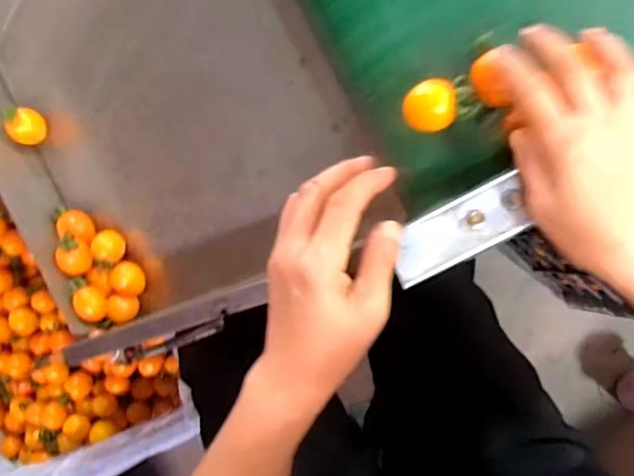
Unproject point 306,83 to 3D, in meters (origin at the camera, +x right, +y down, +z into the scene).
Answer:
(-0.005, -0.115, 0.442)

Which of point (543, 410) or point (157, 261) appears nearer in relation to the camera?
point (543, 410)

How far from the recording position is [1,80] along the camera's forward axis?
23.79 inches

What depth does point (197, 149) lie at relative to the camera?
49.0 cm

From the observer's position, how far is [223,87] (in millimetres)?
471

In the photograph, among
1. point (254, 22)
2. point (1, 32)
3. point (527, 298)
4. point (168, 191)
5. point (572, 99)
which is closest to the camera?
point (572, 99)

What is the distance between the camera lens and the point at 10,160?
0.55 m

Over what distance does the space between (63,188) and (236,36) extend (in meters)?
0.25

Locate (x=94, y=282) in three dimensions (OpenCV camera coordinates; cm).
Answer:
(-20.2, 4.5, 52.6)

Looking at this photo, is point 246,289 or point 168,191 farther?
point 168,191

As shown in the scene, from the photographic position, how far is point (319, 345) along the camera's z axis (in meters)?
0.31

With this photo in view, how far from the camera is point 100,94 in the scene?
536 millimetres

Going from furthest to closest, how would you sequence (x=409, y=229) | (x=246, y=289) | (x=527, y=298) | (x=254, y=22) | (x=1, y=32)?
1. (x=527, y=298)
2. (x=1, y=32)
3. (x=254, y=22)
4. (x=246, y=289)
5. (x=409, y=229)

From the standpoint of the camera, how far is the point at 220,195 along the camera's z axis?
1.600 ft

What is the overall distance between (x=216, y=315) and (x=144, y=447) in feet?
0.93

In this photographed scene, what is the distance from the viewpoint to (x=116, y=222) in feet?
1.84

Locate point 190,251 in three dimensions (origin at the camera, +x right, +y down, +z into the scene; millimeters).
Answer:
(-113, 16, 514)

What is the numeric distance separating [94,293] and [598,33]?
45.1 cm

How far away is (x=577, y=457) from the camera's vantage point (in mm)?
462

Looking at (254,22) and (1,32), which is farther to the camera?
(1,32)

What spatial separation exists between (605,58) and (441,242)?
0.14 metres

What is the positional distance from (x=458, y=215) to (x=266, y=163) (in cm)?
18.6

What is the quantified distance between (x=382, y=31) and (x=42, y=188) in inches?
14.63
